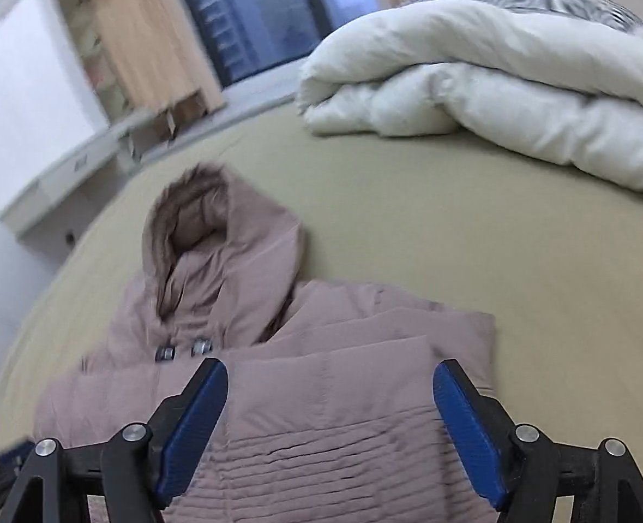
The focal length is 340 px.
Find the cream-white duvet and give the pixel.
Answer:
(529,84)
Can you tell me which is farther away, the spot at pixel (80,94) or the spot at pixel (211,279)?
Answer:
Of the spot at pixel (80,94) and the spot at pixel (211,279), the more distant from the viewpoint is the spot at pixel (80,94).
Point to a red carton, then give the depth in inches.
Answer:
I can't tell, because I don't see any red carton.
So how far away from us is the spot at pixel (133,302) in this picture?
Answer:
From the viewpoint of this photo, the spot at pixel (133,302) is 17 in away.
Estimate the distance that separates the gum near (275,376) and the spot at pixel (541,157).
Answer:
I can't find the gum in this picture.
